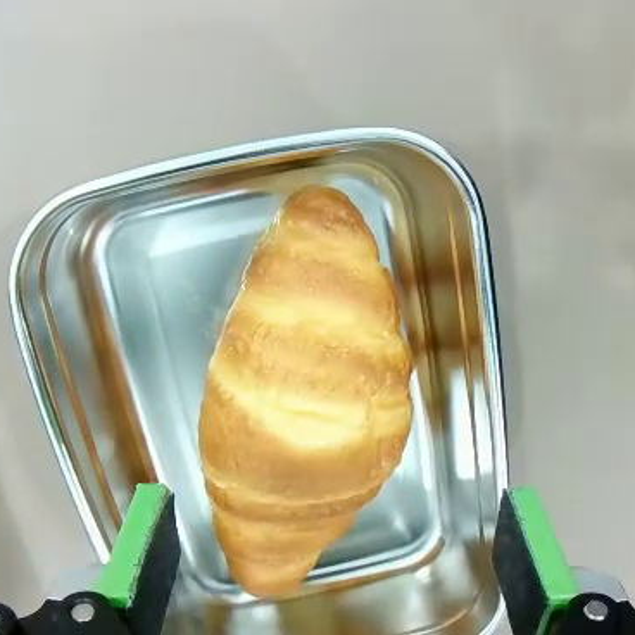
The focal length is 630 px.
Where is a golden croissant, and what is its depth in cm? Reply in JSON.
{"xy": [306, 387], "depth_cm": 17.6}
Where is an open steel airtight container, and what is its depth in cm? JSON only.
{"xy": [119, 308], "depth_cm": 20.5}
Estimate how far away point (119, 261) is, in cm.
20.1
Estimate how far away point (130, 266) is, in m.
0.202
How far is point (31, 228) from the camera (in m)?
0.145
